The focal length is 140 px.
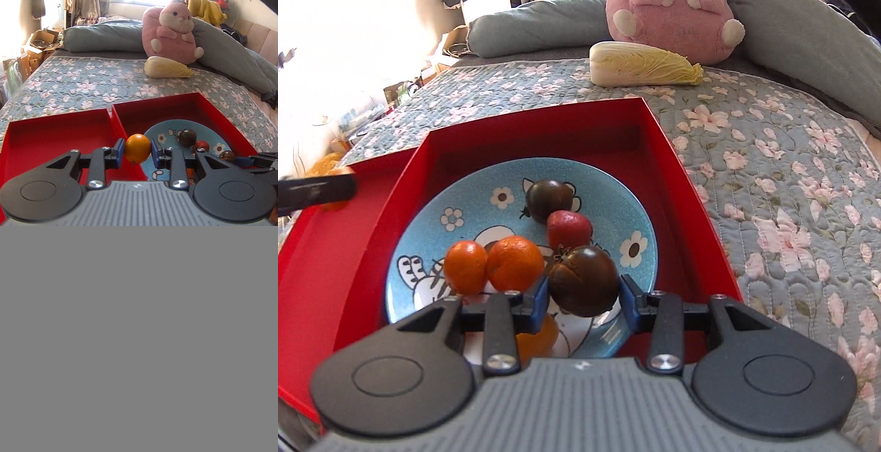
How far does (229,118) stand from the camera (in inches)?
15.22

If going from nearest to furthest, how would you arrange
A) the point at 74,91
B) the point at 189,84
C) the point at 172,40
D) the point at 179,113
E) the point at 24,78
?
the point at 179,113, the point at 74,91, the point at 189,84, the point at 172,40, the point at 24,78

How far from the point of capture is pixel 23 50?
1101 millimetres

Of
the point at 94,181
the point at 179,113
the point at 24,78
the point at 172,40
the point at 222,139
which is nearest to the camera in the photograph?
the point at 94,181

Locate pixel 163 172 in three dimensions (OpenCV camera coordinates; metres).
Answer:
(0.042, 0.104, 0.229)

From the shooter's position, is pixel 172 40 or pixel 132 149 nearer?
pixel 132 149

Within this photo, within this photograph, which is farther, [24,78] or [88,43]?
[24,78]

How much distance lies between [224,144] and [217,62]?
62.3cm

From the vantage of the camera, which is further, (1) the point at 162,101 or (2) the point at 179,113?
(2) the point at 179,113

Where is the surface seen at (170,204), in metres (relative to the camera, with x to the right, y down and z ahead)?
(0.013, 0.038, 0.048)

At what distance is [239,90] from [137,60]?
51.3cm

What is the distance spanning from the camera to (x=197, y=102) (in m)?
0.350

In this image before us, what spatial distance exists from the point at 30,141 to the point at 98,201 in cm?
26.7

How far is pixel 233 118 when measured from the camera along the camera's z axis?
0.394m

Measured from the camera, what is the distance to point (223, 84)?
0.566m

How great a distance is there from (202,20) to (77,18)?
1758mm

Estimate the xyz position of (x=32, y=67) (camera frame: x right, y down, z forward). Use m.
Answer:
(-1.332, -0.561, 1.332)

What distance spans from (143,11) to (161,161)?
2.407 metres

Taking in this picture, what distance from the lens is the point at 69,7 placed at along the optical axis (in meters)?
1.369

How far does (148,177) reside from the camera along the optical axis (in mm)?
214

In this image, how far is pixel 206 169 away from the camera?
70 mm

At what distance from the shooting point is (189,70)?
53.8 centimetres

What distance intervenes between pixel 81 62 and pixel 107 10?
6.108 ft
